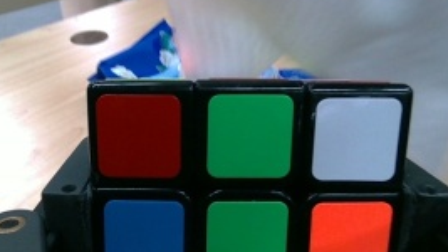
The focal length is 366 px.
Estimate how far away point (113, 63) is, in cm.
32.2
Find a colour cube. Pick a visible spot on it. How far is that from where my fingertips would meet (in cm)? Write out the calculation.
Where the fingertips would meet: pixel (223, 155), depth: about 11.2 cm
Colour cube: pixel (247, 225), depth: about 7.3 cm
Forward = object depth - fingertip depth = 7.3 - 11.2 = -3.9 cm
Right of the fingertips: about 0.2 cm
Down from the fingertips: about 1.3 cm
Straight-line distance = sqrt(forward^2 + right^2 + down^2) = sqrt((-3.9)^2 + 0.2^2 + 1.3^2) = 4.1 cm
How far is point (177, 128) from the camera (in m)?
0.071
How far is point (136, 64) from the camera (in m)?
0.332
